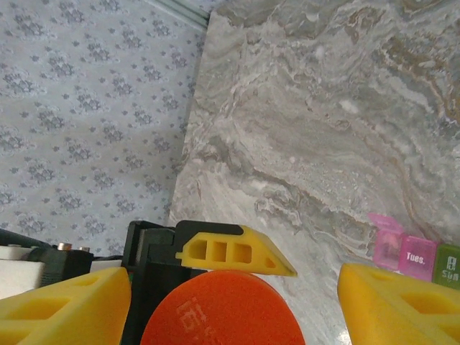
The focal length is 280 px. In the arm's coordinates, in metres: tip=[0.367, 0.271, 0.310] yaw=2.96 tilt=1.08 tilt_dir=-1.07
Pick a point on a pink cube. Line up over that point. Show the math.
Pink cube: pixel (417, 258)
Spot straight below the gripper: (234, 279)
Offset right in the picture ≈ -0.031 m (measured parallel to the ground, though from here the point appears right of the landing spot)
Offset up in the picture ≈ 0.006 m
Picture right, in the arm's axes = (cos(yaw), sin(yaw)) = (cos(2.96), sin(2.96)) = (-0.984, 0.181)
Picture up, in the arm's axes = (-sin(yaw), cos(yaw)) = (-0.181, -0.984)
Move = offset right × picture right + offset up × picture up = -0.031 × (-0.984, 0.181) + 0.006 × (-0.181, -0.984) = (0.029, -0.012) m
Goal = tip + move = (0.367, 0.271) + (0.029, -0.012) = (0.396, 0.259) m
Distance to move = √(0.029² + (-0.012)²) = 0.031 m
Already lined up (within 0.02 m)? 0.031 ≥ 0.02, so no
